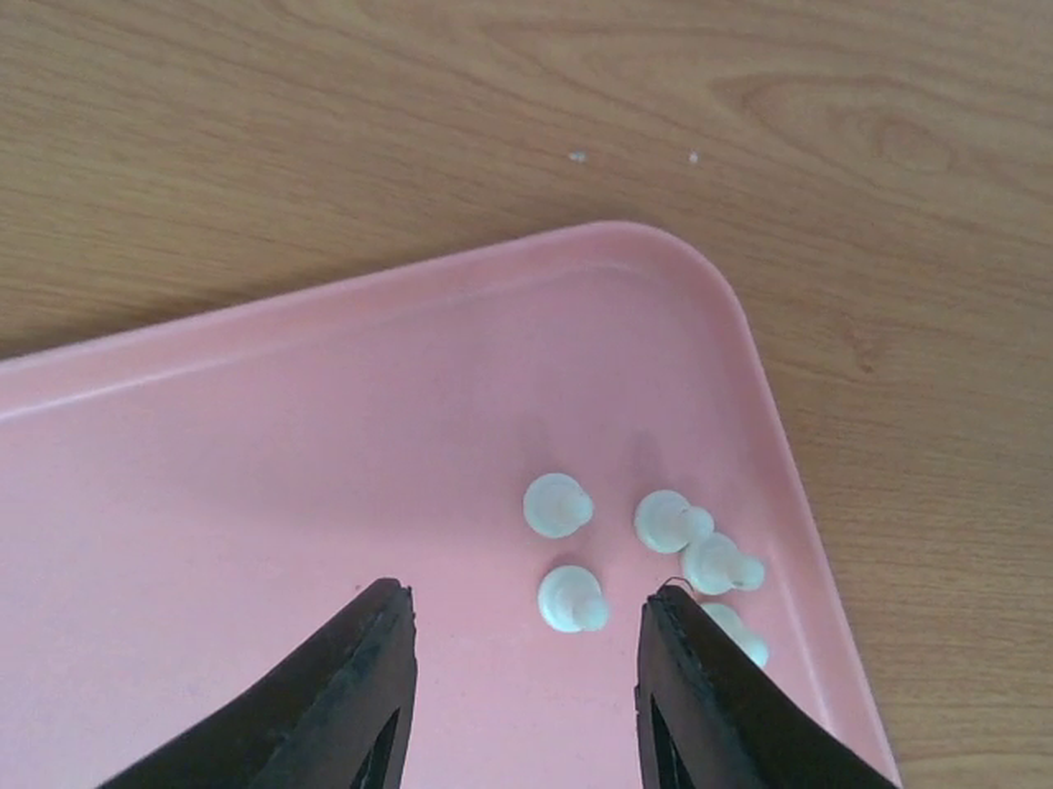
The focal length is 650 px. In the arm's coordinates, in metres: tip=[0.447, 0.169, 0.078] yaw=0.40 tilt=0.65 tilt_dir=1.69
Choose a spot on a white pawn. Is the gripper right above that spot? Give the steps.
White pawn: at (571, 604)
Going straight down, the gripper lands at: (481, 574)
Offset right in the picture ≈ 0.022 m
Offset up in the picture ≈ -0.007 m
Picture right, in the arm's axes = (cos(yaw), sin(yaw)) = (cos(0.40), sin(0.40)) = (0.921, 0.389)
Picture up, in the arm's axes = (-sin(yaw), cos(yaw)) = (-0.389, 0.921)
Move = offset right · picture right + offset up · picture up = 0.022 · (0.921, 0.389) + (-0.007) · (-0.389, 0.921) = (0.023, 0.002) m
Goal = tip + move = (0.447, 0.169) + (0.023, 0.002) = (0.470, 0.171) m
Length of the move = √(0.023² + 0.002²) = 0.023 m
Lined up (within 0.02 m)? 0.023 ≥ 0.02, so no
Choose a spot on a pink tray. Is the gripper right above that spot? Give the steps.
Pink tray: at (214, 472)
Going straight down, the gripper lands at: (481, 574)
Offset right in the picture ≈ -0.062 m
Offset up in the picture ≈ 0.023 m
Picture right, in the arm's axes = (cos(yaw), sin(yaw)) = (cos(0.40), sin(0.40)) = (0.921, 0.389)
Picture up, in the arm's axes = (-sin(yaw), cos(yaw)) = (-0.389, 0.921)
Move = offset right · picture right + offset up · picture up = -0.062 · (0.921, 0.389) + 0.023 · (-0.389, 0.921) = (-0.066, -0.003) m
Goal = tip + move = (0.447, 0.169) + (-0.066, -0.003) = (0.381, 0.166) m
Length of the move = √((-0.066)² + (-0.003)²) = 0.066 m
Lined up (within 0.02 m)? 0.066 ≥ 0.02, so no
